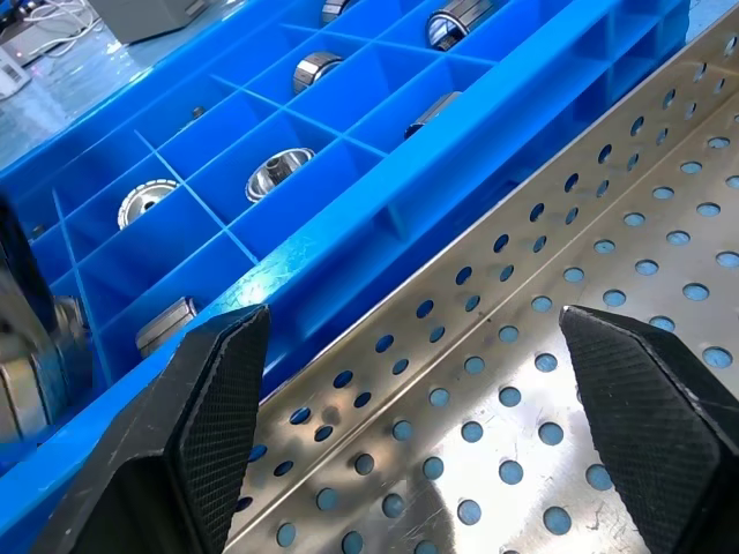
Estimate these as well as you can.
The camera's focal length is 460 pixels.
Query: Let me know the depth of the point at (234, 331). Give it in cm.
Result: The depth is 8.0 centimeters.
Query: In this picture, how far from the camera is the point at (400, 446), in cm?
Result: Maybe 13.5 centimeters.
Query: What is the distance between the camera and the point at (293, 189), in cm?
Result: 16.2 centimeters, roughly.
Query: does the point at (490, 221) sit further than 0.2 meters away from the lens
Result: No
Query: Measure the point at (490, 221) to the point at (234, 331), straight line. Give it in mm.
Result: 79 millimeters or so.
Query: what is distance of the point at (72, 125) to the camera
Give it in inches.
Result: Maybe 9.9 inches.
